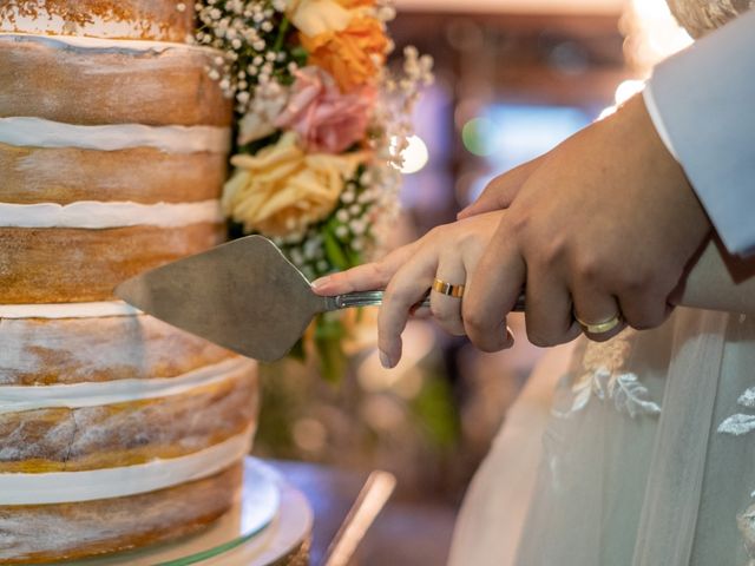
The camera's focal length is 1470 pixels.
> Determine the physical width of the cake server. In m, please. Number only.
0.061
> what length is the gold wedding ring located at (599, 324)
In m, please. Number only.
0.019
> Which lies at the greater depth: the cake server or the gold wedding ring located at (599, 324)?
cake server
> Now find how far the cake server located at (238, 296) is from the gold wedding ring located at (599, 324). In m, please. Number only.
0.216
